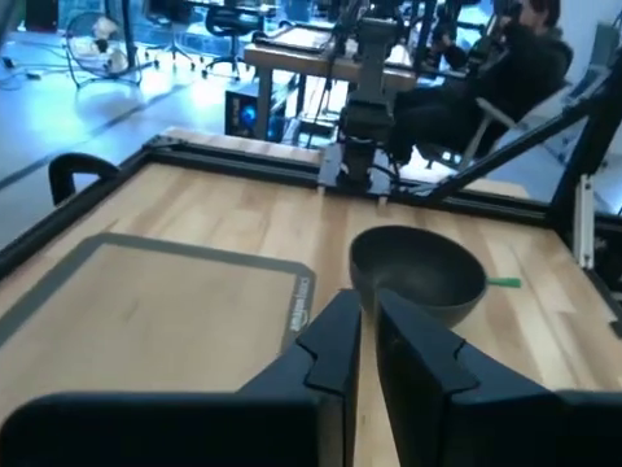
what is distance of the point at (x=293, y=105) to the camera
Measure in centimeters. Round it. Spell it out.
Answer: Three hundred centimetres.
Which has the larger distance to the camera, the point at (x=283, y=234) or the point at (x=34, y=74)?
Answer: The point at (x=34, y=74).
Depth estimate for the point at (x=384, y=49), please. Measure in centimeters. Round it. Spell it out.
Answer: Sixty-five centimetres.
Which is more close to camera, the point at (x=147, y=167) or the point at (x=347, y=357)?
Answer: The point at (x=347, y=357).
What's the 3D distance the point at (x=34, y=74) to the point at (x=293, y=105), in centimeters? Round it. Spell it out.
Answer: Two hundred sixty-eight centimetres.
